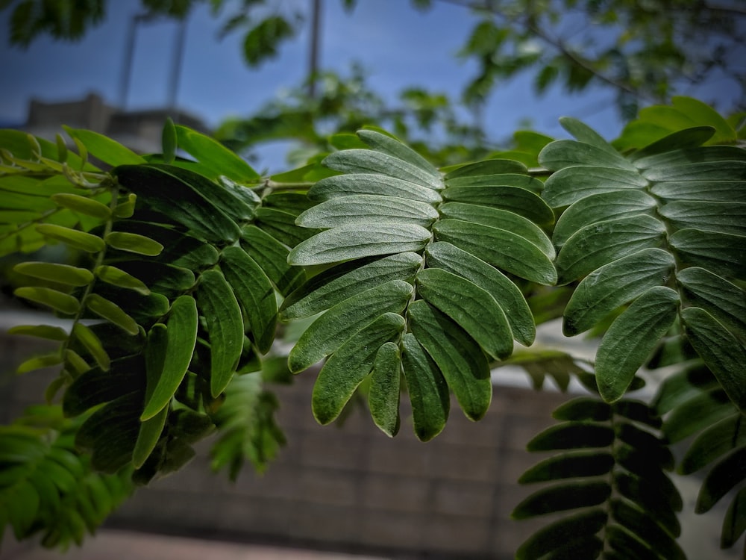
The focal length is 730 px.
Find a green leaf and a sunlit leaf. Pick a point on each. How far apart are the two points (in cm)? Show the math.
Green leaf: at (348, 284), depth ≈ 23.7 cm
Sunlit leaf: at (346, 322), depth ≈ 23.0 cm
Offset across the image ≈ 1.2 cm
Depth offset = 23.7 − 23.0 = 0.7 cm
Distance = √(offset across the image² + depth offset²) = √(1.2² + 0.7²) = 1.4 cm
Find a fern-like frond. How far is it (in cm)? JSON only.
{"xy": [417, 280], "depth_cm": 23.8}
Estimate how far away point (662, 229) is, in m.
0.25
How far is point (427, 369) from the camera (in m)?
0.23
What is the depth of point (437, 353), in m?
0.23
